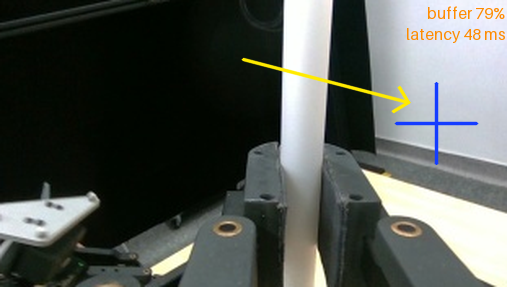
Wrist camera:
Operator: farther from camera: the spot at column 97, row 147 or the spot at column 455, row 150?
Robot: the spot at column 455, row 150
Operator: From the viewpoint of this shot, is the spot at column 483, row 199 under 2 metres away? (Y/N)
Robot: Y
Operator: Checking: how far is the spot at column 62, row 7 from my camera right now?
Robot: approximately 1.1 metres
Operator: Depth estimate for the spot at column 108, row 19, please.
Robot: approximately 1.2 metres
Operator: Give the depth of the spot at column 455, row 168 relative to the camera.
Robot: approximately 1.6 metres
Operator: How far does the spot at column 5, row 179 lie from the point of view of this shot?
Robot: approximately 1.2 metres
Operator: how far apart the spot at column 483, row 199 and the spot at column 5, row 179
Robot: approximately 1.8 metres
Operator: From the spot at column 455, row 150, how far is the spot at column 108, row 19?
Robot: approximately 1.6 metres
